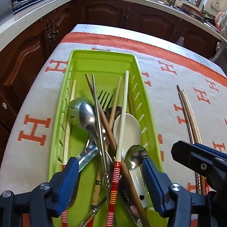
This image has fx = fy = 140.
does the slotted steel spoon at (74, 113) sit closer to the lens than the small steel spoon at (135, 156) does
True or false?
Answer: false
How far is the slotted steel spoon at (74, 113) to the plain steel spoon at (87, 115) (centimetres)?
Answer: My estimate is 2.1 centimetres.
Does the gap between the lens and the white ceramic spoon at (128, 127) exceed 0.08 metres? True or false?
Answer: true
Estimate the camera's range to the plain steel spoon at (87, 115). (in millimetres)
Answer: That's 175 millimetres.
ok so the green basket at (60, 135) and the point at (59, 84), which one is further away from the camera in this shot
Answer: Farther: the point at (59, 84)
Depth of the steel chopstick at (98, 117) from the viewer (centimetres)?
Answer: Maybe 16.7 centimetres.
